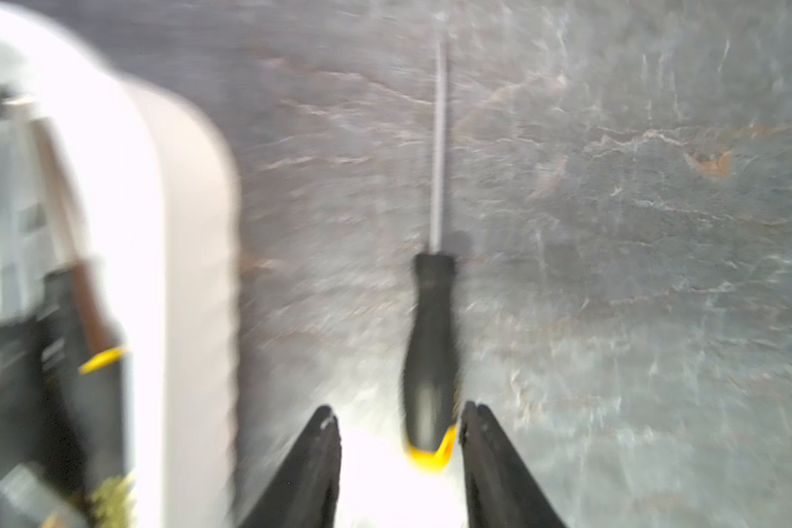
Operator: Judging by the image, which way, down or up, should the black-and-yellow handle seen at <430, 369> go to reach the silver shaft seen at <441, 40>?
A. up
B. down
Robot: A
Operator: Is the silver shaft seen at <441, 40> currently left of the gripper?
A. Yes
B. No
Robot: B
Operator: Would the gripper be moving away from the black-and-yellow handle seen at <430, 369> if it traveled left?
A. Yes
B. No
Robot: A
